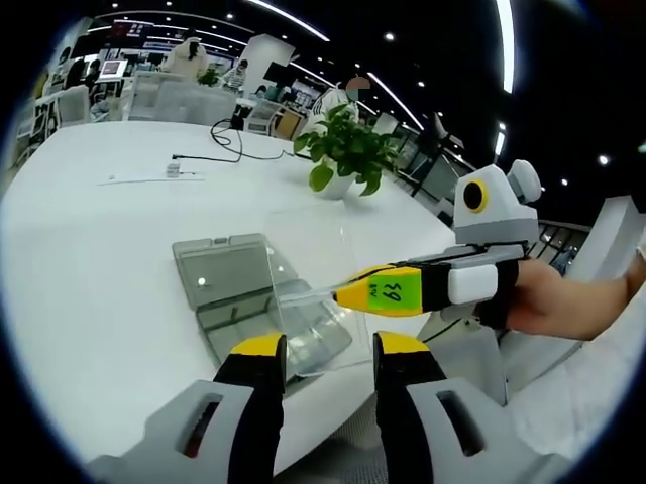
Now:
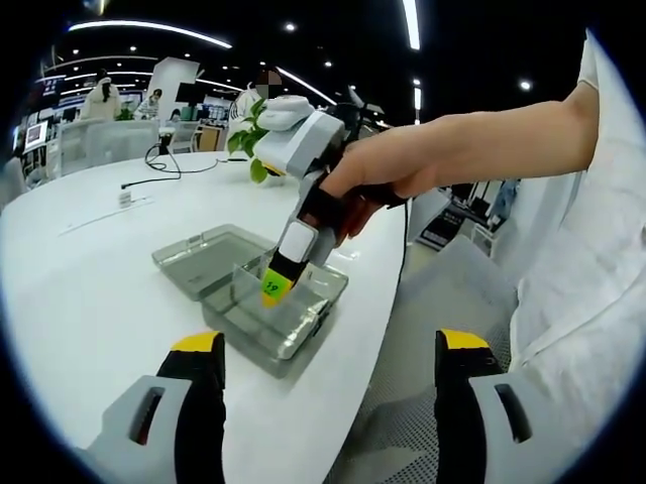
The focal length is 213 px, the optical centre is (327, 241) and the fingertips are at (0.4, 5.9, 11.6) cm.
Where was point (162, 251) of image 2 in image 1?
[183, 244]
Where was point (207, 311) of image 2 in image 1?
[197, 324]
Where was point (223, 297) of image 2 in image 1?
[219, 314]
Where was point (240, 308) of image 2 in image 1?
[236, 328]
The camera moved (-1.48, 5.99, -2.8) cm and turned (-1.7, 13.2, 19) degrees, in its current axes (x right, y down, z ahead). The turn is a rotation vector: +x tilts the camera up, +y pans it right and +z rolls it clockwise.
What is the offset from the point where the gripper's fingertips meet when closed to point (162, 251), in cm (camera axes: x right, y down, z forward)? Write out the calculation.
In image 1: (183, 244)
Lens distortion: too large to triangulate
Depth by eye ≈ 23.4 cm
Right of the camera ≈ -23.5 cm
Down from the camera ≈ 1.5 cm
Offset = (right, down, depth) − fingertips = (-23.5, 1.5, 23.4) − (0.4, 5.9, 11.6) = (-23.9, -4.4, 11.8) cm
Between the fingers? no
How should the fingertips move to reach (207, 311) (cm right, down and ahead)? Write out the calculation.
In image 1: (197, 324)
Lens distortion: too large to triangulate
Depth by eye ≈ 18.0 cm
Right of the camera ≈ -12.0 cm
Down from the camera ≈ 7.0 cm
Offset = (right, down, depth) − fingertips = (-12.0, 7.0, 18.0) − (0.4, 5.9, 11.6) = (-12.4, 1.1, 6.4) cm
Between the fingers? no
